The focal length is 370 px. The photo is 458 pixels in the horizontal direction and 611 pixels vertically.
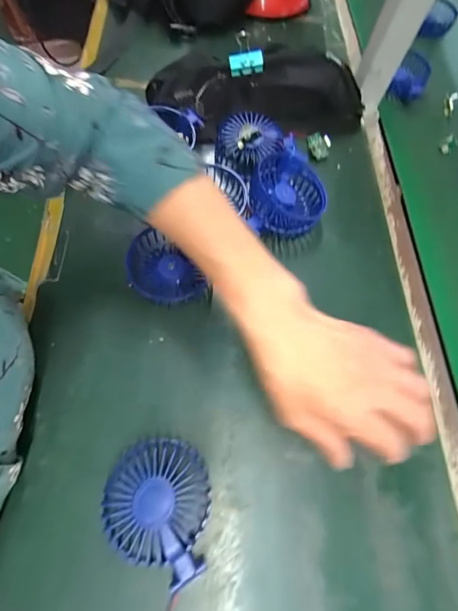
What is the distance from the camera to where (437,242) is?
59.6 cm

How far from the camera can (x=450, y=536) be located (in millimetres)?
334

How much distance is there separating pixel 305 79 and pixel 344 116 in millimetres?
72

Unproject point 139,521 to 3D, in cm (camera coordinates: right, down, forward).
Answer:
(-6.7, 16.0, 30.8)

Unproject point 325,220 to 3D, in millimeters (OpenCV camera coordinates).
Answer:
(163, -147, 599)

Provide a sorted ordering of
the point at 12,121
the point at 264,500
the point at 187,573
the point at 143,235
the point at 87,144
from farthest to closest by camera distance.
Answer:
the point at 143,235 → the point at 264,500 → the point at 187,573 → the point at 87,144 → the point at 12,121

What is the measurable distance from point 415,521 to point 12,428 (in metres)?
0.339

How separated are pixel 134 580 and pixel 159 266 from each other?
264 millimetres

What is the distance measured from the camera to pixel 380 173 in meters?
0.463

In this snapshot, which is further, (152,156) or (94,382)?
(94,382)

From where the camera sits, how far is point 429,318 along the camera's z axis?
410mm

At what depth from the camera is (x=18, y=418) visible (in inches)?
12.13

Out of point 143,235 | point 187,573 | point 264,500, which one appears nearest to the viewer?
point 187,573

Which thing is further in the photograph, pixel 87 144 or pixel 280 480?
pixel 280 480

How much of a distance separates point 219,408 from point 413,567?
203 mm

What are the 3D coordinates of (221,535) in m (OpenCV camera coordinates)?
(-0.005, 0.185, 0.333)

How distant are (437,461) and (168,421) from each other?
9.84 inches

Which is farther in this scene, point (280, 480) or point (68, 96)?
point (280, 480)

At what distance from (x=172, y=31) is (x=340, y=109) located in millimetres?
297

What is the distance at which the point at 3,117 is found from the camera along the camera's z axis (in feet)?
0.709

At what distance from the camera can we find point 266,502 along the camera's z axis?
348 millimetres

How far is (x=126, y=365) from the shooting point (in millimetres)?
376

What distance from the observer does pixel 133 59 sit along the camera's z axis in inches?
22.25
